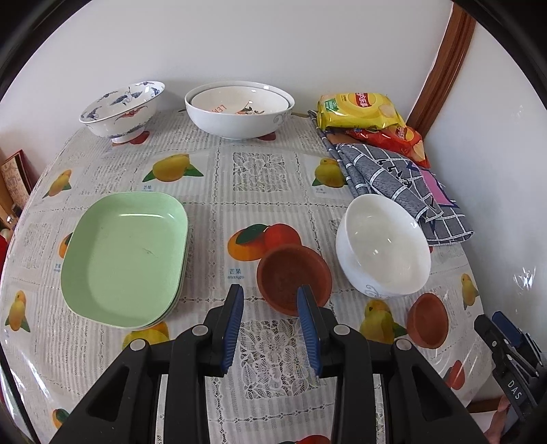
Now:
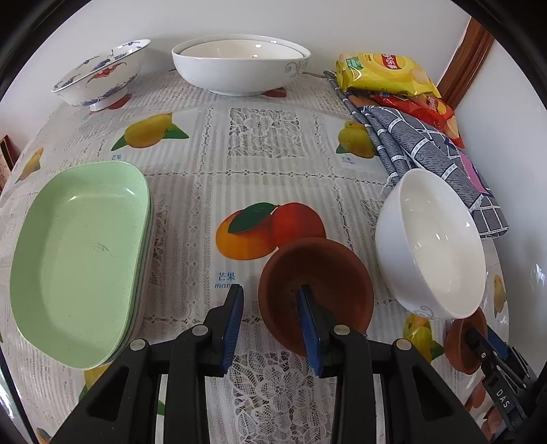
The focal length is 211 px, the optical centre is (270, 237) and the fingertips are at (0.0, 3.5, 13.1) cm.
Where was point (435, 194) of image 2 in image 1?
[383, 211]
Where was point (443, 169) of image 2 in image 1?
[393, 191]
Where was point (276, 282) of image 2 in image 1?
[268, 274]
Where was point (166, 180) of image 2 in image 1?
[190, 207]
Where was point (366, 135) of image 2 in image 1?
[338, 169]
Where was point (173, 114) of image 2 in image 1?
[189, 156]
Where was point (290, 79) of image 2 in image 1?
[278, 126]
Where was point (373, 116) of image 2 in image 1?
[343, 153]
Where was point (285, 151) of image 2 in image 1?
[273, 187]
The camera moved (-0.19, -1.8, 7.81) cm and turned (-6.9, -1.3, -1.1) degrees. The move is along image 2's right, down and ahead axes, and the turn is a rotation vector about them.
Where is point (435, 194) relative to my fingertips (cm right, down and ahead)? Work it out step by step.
Match in image 1: (383, 211)
Lens distortion: too large to triangulate
Depth by eye ~ 14.3 cm
Right of the camera ~ 14.8 cm
Down from the camera ~ -3.9 cm
Offset = (right, down, depth) - fingertips = (14.8, -3.9, 14.3) - (0.0, 3.5, 13.1) = (14.8, -7.4, 1.2) cm
If I closed now, would that point be between the fingertips? no
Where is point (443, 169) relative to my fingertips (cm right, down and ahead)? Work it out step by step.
Match in image 1: (393, 191)
Lens distortion: too large to triangulate
Depth by eye ~ 14.5 cm
Right of the camera ~ 16.9 cm
Down from the camera ~ -6.6 cm
Offset = (right, down, depth) - fingertips = (16.9, -6.6, 14.5) - (0.0, 3.5, 13.1) = (16.9, -10.1, 1.4) cm
If I closed now, would that point be between the fingertips? no
